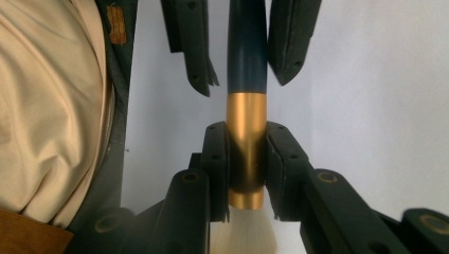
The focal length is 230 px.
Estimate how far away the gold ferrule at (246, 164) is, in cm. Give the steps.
Real span ≈ 4.0 cm
Edge pixels: (246, 93), (246, 209)
Apparent span = 209 − 93 = 116 px
Distance = focal length × real span ÷ apparent span = 230 × 4.0 ÷ 116 = 7.9 cm
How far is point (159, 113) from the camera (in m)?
0.15
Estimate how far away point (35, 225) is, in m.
0.23
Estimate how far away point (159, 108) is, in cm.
15.5
